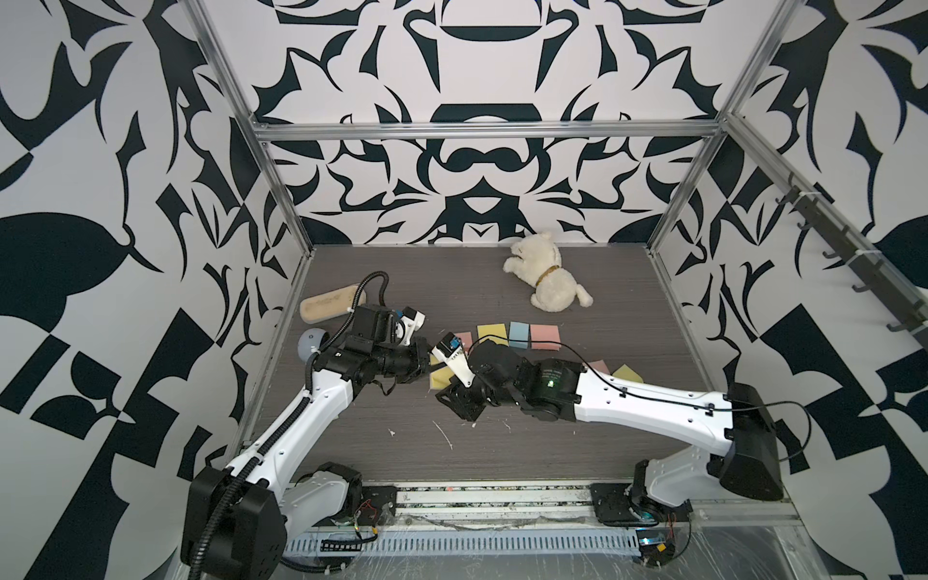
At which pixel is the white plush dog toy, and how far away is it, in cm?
(536, 260), 105.4 cm
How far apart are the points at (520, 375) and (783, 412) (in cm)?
63.0
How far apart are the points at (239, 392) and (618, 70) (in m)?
1.19
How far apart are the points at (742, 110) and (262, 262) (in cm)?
129.1
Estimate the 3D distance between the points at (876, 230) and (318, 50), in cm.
111.0
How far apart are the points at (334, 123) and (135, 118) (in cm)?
41.1
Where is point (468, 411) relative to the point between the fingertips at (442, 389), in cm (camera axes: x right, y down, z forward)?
5.0, 0.8, -9.6
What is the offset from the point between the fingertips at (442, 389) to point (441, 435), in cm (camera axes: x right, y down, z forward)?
-1.0, 14.3, 13.0
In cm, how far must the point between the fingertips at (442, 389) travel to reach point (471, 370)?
20.2
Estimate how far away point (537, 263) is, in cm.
105.2
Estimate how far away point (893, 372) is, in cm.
58.7
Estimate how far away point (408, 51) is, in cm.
81.0
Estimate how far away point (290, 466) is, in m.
0.45
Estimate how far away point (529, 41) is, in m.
0.79
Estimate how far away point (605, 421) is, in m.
0.49
